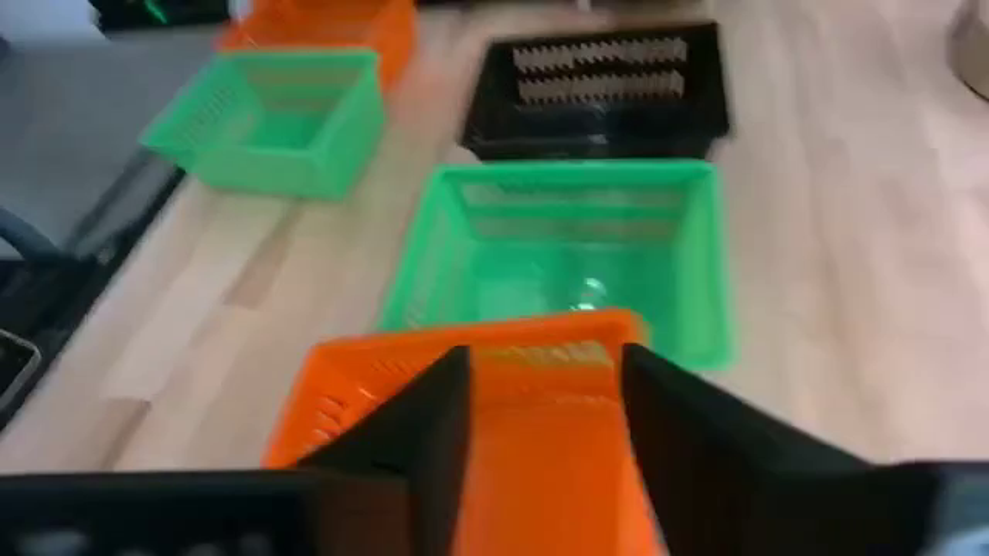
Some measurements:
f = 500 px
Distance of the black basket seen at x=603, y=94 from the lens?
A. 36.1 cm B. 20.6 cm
A
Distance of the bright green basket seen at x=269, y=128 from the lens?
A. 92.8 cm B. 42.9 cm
B
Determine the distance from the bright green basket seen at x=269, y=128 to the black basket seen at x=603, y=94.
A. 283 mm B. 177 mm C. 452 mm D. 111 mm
A
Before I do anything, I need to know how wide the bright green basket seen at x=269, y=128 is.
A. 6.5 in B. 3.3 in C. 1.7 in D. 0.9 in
A
